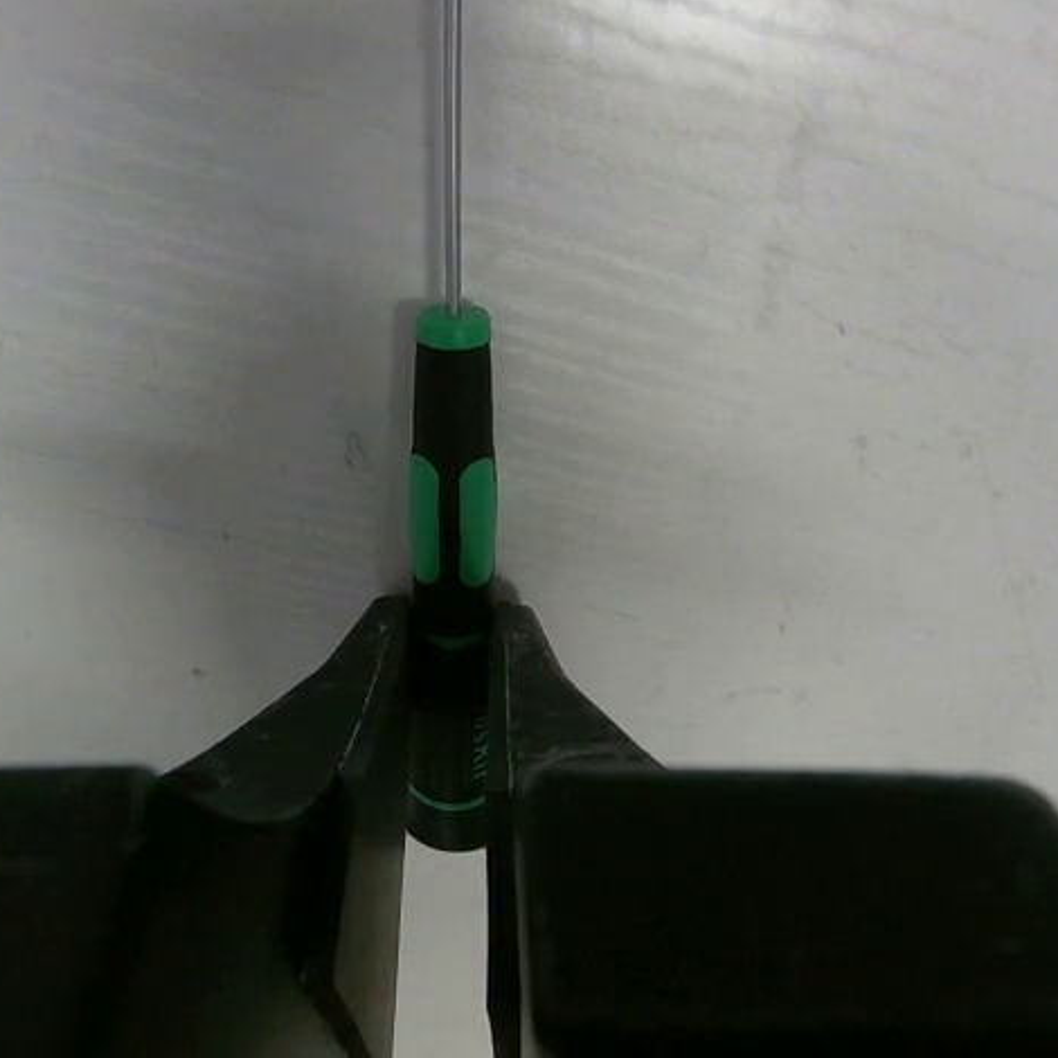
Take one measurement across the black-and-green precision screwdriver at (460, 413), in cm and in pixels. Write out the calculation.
Physical size ≈ 1.1 cm
Edge pixels: (413, 413), (492, 414)
Size in the image = √((492 − 413)² + (414 − 413)²) = 79 px
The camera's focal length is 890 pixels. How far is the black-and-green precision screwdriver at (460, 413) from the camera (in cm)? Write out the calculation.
Depth = focal length × physical size / size in the image = 890 × 1.1 / 79 = 12.4 cm
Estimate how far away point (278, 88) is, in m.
0.106
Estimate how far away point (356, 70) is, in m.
0.105
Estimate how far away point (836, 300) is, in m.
0.127
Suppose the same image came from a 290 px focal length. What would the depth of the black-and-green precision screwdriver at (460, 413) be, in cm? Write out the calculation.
Depth = focal length × physical size / size in the image = 290 × 1.1 / 79 = 4.0 cm
